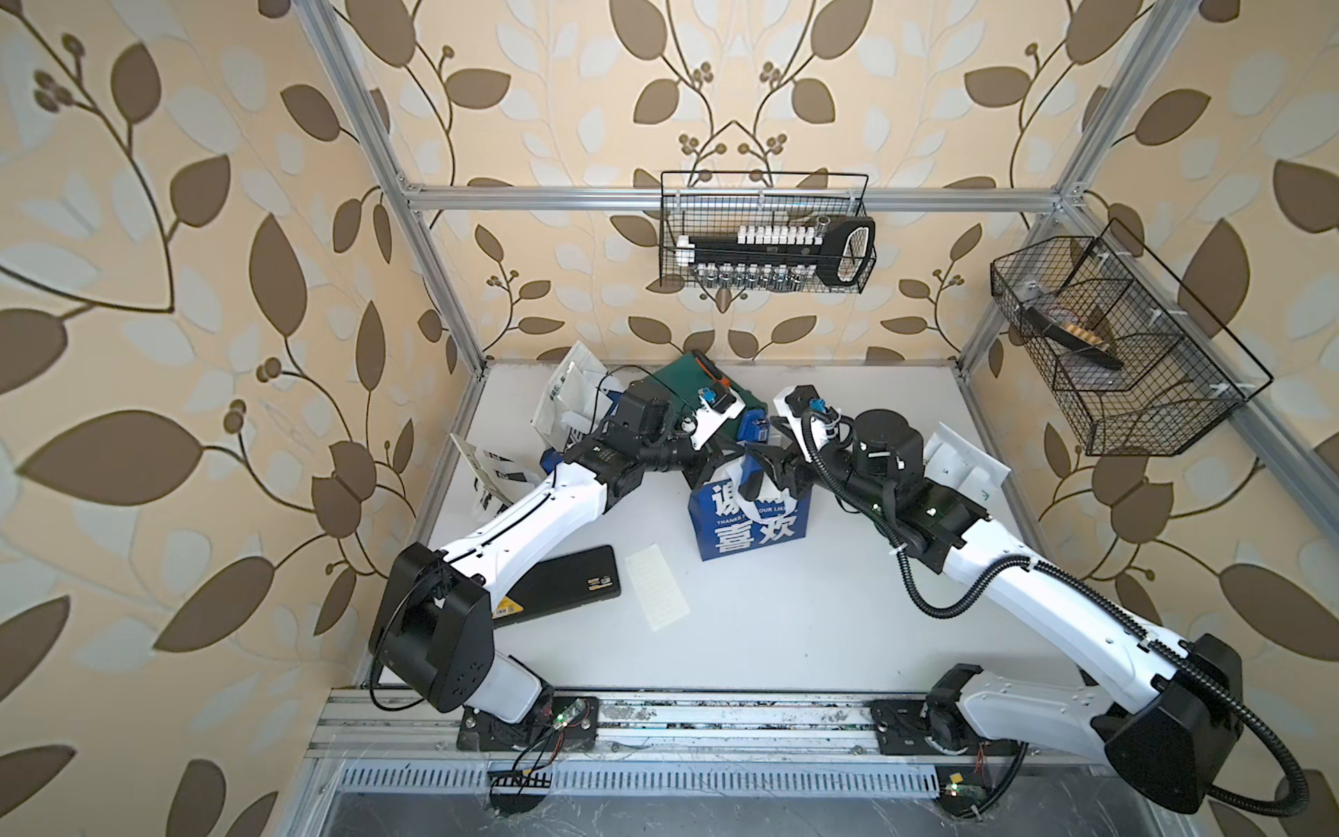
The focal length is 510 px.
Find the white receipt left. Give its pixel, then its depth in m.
(663, 600), 0.881 m
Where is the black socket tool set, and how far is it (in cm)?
(836, 252), 82.8 cm
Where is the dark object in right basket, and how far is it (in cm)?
(1057, 335), 75.2 cm
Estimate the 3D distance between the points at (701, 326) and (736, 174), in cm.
34.9
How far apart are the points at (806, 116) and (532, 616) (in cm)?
94.4
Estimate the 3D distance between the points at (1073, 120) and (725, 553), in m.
0.926
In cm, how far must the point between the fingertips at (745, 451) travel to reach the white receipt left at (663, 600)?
31.0
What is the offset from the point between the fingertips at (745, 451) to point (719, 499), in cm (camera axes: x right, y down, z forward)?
-3.6, 8.2, 5.4
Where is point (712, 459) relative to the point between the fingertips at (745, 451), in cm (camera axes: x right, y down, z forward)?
-5.4, 0.4, -9.1
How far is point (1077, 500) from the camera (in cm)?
92.1
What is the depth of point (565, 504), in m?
0.538
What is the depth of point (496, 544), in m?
0.478
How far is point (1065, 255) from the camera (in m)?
0.944
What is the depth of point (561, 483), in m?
0.561
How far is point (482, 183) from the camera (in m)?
0.930
